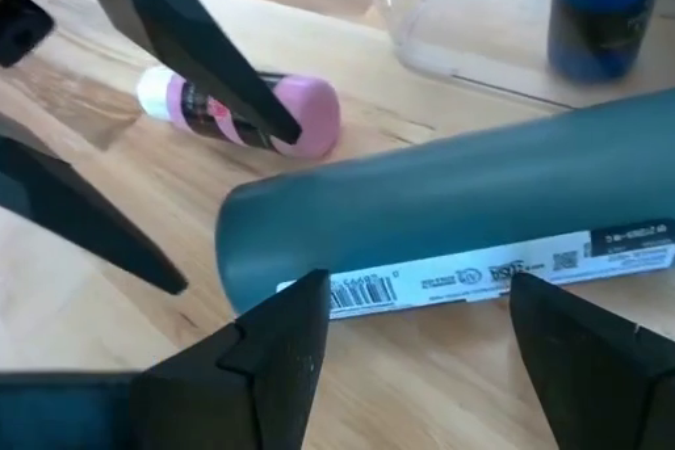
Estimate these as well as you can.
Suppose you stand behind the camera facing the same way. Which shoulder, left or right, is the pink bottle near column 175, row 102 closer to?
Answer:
Left
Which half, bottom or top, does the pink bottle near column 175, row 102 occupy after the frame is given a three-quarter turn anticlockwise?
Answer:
Top
